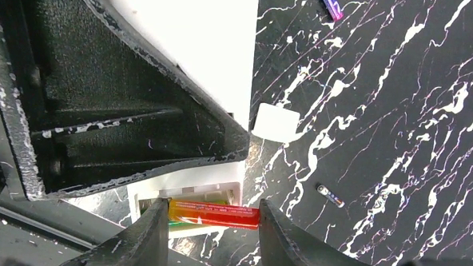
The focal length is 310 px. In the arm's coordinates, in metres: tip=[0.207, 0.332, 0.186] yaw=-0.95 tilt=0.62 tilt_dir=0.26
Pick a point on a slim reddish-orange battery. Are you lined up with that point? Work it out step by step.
Slim reddish-orange battery: pixel (191, 212)
Spot straight below the gripper: (216, 207)
Error right in the image ≈ -0.012 m
Error up in the image ≈ 0.000 m
Image right, in the arm's axes = (cos(yaw), sin(yaw)) = (cos(-0.95), sin(-0.95)) = (0.582, -0.813)
Image up, in the arm's axes = (-sin(yaw), cos(yaw)) = (0.813, 0.582)
Move = error right · image right + error up · image up = -0.012 · (0.582, -0.813) + 0.000 · (0.813, 0.582) = (-0.007, 0.010) m
Target = tip + move = (0.207, 0.332) + (-0.007, 0.010) = (0.200, 0.342) m
Distance to move = √((-0.007)² + 0.010²) = 0.012 m
Lined up (within 0.02 m)? 0.012 < 0.02, so yes
